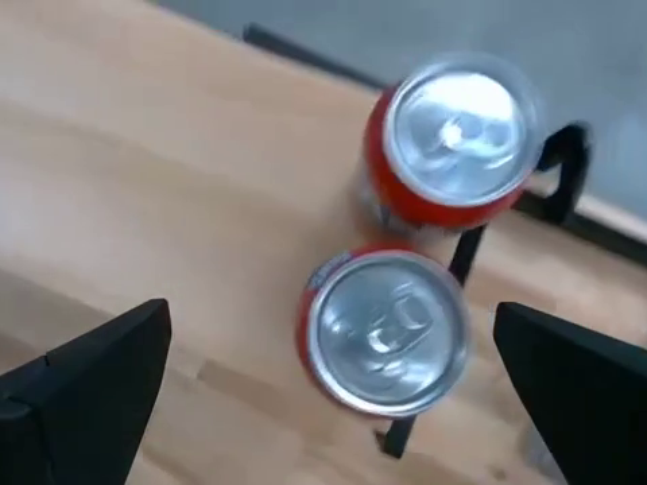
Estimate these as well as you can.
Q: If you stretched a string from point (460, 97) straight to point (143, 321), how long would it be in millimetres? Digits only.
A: 128
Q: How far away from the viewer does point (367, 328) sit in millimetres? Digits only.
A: 146
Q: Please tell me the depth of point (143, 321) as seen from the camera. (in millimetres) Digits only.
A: 88
